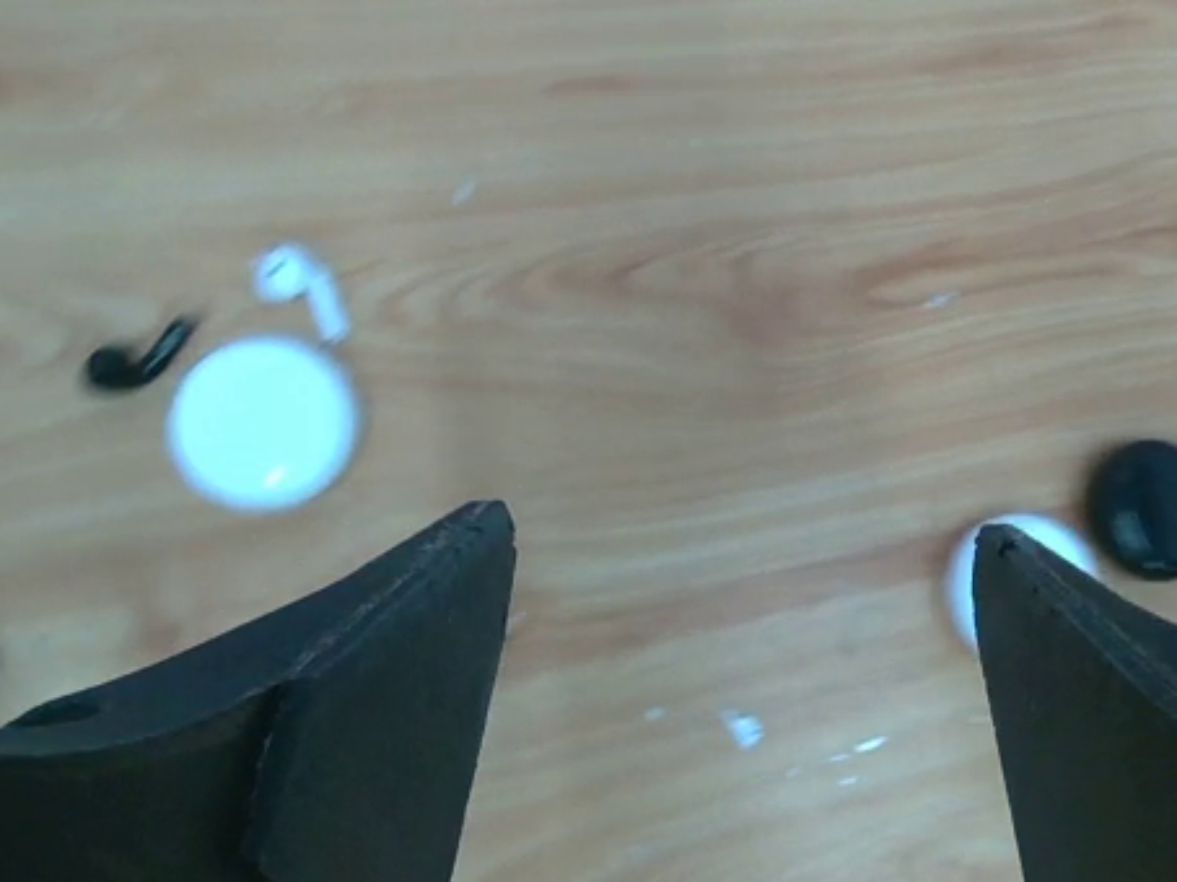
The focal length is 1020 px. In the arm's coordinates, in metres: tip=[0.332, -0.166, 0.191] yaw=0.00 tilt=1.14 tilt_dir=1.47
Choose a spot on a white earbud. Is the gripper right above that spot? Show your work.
White earbud: pixel (289, 273)
Spot straight below the gripper: (613, 610)
Error right in the picture ≈ -0.103 m
Error up in the picture ≈ 0.093 m
Picture right, in the arm's axes = (cos(yaw), sin(yaw)) = (cos(0.00), sin(0.00)) = (1.000, 0.000)
Picture up, in the arm's axes = (-sin(yaw), cos(yaw)) = (0.000, 1.000)
Move = error right · picture right + error up · picture up = -0.103 · (1.000, 0.000) + 0.093 · (0.000, 1.000) = (-0.103, 0.093) m
Goal = tip + move = (0.332, -0.166) + (-0.103, 0.093) = (0.229, -0.073) m
Distance to move = √((-0.103)² + 0.093²) = 0.139 m
Lined up (within 0.02 m)? 0.139 ≥ 0.02, so no
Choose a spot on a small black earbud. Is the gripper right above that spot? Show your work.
Small black earbud: pixel (115, 367)
Spot straight below the gripper: (613, 610)
Error right in the picture ≈ -0.145 m
Error up in the picture ≈ 0.060 m
Picture right, in the arm's axes = (cos(yaw), sin(yaw)) = (cos(0.00), sin(0.00)) = (1.000, 0.000)
Picture up, in the arm's axes = (-sin(yaw), cos(yaw)) = (0.000, 1.000)
Move = error right · picture right + error up · picture up = -0.145 · (1.000, 0.000) + 0.060 · (0.000, 1.000) = (-0.145, 0.060) m
Goal = tip + move = (0.332, -0.166) + (-0.145, 0.060) = (0.187, -0.106) m
Distance to move = √((-0.145)² + 0.060²) = 0.157 m
Lined up (within 0.02 m)? 0.157 ≥ 0.02, so no
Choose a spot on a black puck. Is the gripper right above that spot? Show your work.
Black puck: pixel (1152, 496)
Spot straight below the gripper: (613, 610)
Error right in the picture ≈ 0.177 m
Error up in the picture ≈ 0.043 m
Picture right, in the arm's axes = (cos(yaw), sin(yaw)) = (cos(0.00), sin(0.00)) = (1.000, 0.000)
Picture up, in the arm's axes = (-sin(yaw), cos(yaw)) = (0.000, 1.000)
Move = error right · picture right + error up · picture up = 0.177 · (1.000, 0.000) + 0.043 · (0.000, 1.000) = (0.177, 0.043) m
Goal = tip + move = (0.332, -0.166) + (0.177, 0.043) = (0.509, -0.123) m
Distance to move = √(0.177² + 0.043²) = 0.182 m
Lined up (within 0.02 m)? 0.182 ≥ 0.02, so no
